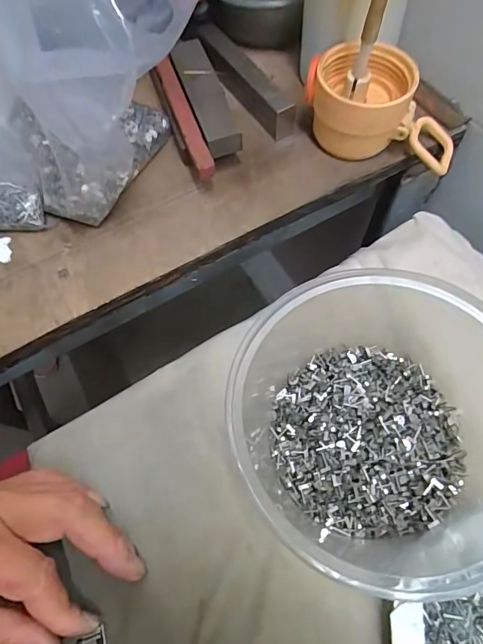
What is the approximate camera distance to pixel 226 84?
1.061 feet

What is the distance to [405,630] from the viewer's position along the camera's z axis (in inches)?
7.51

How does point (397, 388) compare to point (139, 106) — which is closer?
point (397, 388)

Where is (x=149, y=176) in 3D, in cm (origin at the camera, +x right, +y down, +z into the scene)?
(-6.6, -10.4, 30.9)

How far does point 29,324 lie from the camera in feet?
0.863

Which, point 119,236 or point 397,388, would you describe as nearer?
point 397,388

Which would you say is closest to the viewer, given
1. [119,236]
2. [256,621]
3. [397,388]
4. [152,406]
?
[256,621]

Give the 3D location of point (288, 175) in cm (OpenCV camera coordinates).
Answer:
(3.3, -10.4, 30.6)

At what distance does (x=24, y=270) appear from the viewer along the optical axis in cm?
28.1

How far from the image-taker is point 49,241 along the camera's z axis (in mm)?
291

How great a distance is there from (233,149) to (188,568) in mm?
258

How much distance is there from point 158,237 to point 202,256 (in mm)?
36

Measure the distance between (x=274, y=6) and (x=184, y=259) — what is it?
209 mm

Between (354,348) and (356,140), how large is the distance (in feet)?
0.466

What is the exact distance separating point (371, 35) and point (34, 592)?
33.9 centimetres

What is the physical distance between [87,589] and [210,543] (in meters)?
0.069

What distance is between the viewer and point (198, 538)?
22.8 centimetres

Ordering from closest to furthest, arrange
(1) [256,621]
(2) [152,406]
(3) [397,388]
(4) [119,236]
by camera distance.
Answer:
(1) [256,621] < (3) [397,388] < (2) [152,406] < (4) [119,236]

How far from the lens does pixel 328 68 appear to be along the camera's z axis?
0.956 ft

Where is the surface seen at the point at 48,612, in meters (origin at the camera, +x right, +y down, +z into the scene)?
(-0.087, 0.131, 0.193)

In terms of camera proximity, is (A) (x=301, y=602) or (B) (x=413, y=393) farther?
(B) (x=413, y=393)

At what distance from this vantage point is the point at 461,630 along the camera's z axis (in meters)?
0.204

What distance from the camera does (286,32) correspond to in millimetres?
353
